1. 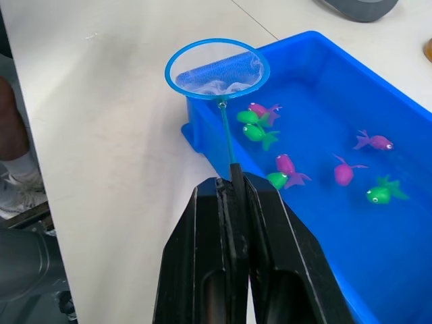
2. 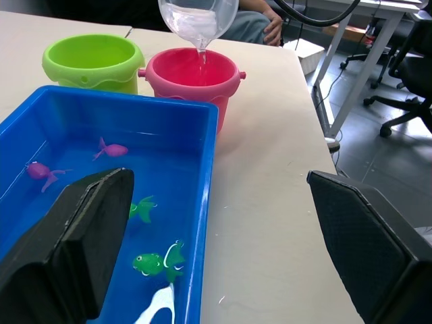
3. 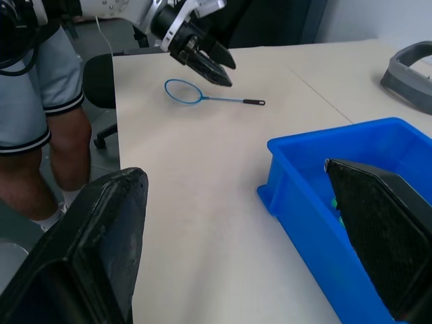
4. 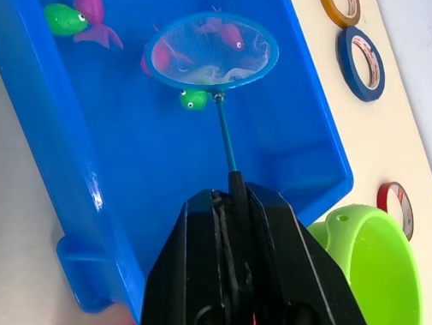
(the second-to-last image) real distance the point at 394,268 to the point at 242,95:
18 inches
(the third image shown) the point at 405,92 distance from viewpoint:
20 inches
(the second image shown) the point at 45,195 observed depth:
10 inches
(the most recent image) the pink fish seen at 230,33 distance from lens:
8 inches
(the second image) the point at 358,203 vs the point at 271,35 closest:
the point at 358,203
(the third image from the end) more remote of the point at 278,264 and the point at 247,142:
the point at 247,142
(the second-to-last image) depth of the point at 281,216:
11 inches
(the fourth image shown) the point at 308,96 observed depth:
10 inches
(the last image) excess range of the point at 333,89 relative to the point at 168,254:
15 inches
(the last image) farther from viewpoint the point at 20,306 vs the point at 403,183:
the point at 403,183
